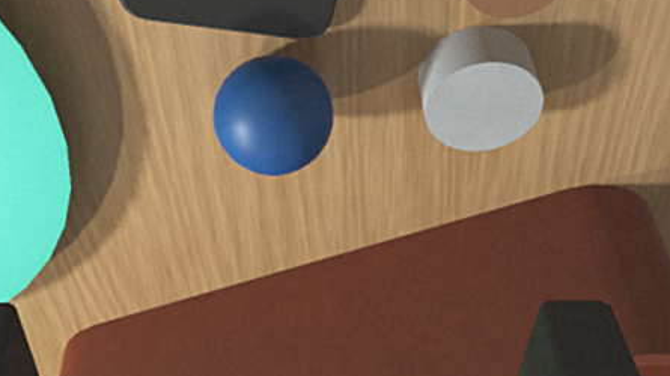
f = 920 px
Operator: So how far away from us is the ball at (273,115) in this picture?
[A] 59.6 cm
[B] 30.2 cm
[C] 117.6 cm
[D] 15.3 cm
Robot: B
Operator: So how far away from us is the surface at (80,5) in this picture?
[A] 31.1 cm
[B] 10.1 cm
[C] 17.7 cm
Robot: A
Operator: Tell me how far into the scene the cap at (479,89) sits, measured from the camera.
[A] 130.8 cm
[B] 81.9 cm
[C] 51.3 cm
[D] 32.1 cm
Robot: D
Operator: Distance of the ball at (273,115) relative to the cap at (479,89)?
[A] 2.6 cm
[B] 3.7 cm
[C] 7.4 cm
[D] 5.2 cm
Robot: C
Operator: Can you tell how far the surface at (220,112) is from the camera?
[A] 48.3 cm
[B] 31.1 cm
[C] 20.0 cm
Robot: B
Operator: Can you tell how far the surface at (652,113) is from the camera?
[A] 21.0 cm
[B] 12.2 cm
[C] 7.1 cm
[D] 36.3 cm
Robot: D
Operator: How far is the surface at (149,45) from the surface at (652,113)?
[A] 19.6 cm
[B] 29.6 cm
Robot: A
